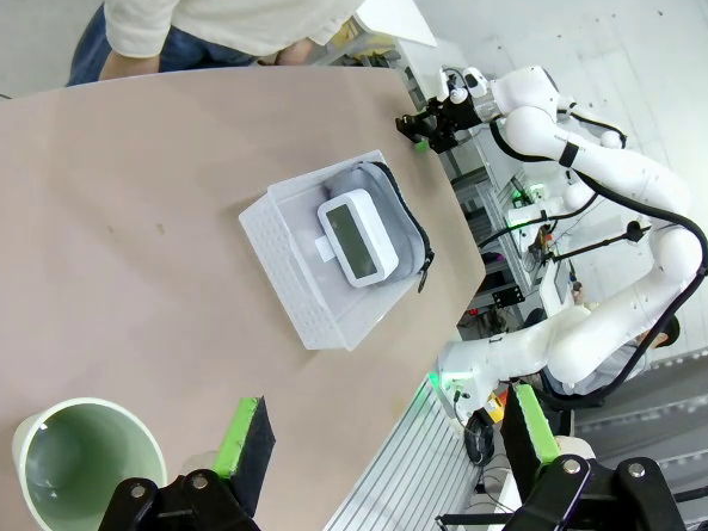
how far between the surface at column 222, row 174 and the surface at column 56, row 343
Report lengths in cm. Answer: approx 29.2 cm
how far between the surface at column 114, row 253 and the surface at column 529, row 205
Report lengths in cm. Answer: approx 219.6 cm
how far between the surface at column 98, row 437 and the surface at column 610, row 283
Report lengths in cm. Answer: approx 365.5 cm
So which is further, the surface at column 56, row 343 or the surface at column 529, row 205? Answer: It's the surface at column 529, row 205.
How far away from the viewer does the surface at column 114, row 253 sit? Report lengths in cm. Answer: The surface at column 114, row 253 sits about 38.1 cm away.
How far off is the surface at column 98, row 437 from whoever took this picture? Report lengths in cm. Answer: Looks like 27.3 cm.
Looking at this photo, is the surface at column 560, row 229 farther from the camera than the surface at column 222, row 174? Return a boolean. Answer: true
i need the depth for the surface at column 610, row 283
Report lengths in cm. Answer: 311.2 cm.
